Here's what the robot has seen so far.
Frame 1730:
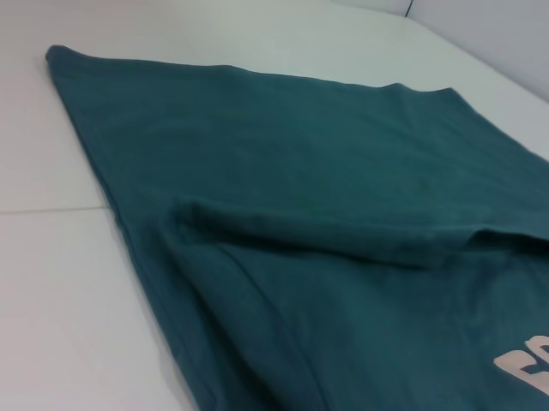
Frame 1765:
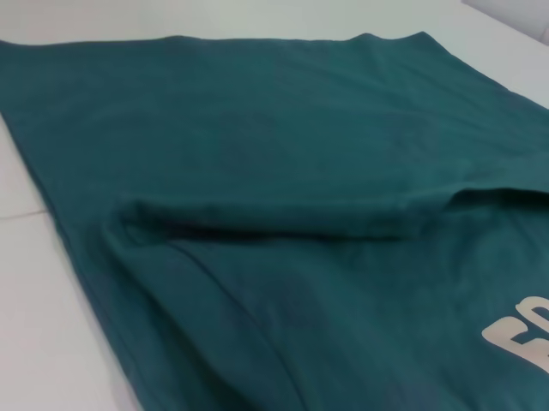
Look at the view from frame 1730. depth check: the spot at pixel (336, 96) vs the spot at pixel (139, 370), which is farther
the spot at pixel (336, 96)
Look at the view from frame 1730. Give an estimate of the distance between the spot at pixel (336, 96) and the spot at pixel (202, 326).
15.3 inches
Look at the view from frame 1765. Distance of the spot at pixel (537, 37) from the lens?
32.2 inches
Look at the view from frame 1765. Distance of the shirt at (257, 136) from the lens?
15.8 inches
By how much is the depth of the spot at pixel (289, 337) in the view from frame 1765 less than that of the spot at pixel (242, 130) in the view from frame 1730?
7.9 inches
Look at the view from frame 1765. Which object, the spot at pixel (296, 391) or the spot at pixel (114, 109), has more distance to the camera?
the spot at pixel (114, 109)
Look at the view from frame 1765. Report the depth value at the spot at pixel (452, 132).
18.5 inches
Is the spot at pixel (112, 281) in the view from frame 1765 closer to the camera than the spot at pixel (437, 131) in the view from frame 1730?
yes
